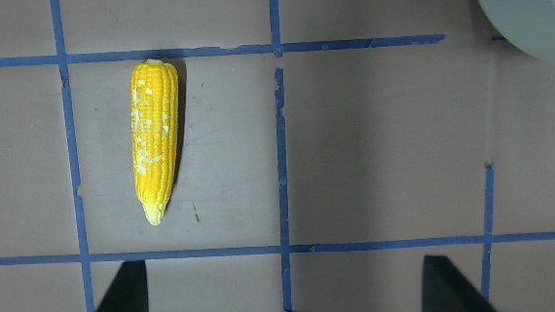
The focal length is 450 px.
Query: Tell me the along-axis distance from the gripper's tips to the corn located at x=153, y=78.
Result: 30.5 centimeters forward.
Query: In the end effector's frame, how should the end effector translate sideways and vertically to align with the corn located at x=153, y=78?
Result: Go 10.9 centimeters left and 5.2 centimeters up.
